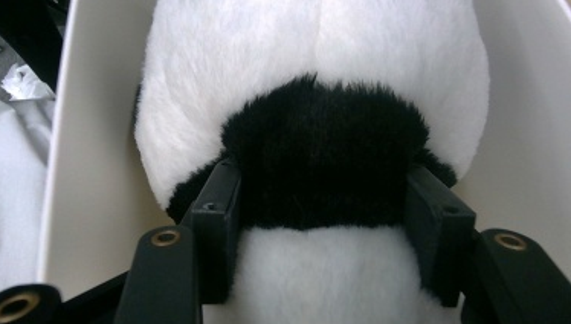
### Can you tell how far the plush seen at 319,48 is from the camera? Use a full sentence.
The scene depth at the plush seen at 319,48 is 3.3 in.

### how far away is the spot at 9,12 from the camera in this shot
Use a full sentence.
The range from the camera to the spot at 9,12 is 14.5 in.

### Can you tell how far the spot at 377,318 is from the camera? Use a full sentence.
Along the camera's viewing axis, the spot at 377,318 is 2.8 in out.

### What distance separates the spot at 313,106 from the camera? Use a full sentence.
Seen from the camera, the spot at 313,106 lies at a depth of 3.3 in.

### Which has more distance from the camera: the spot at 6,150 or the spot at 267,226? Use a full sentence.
Given the spot at 267,226 and the spot at 6,150, the farther one from the lens is the spot at 6,150.

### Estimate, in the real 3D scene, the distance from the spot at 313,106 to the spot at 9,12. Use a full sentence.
Measured point to point, the spot at 313,106 and the spot at 9,12 are 17.9 in apart.

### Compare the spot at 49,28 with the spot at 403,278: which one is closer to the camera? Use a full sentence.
Looking at the spot at 49,28 and the spot at 403,278, what sits nearer the lens is the spot at 403,278.

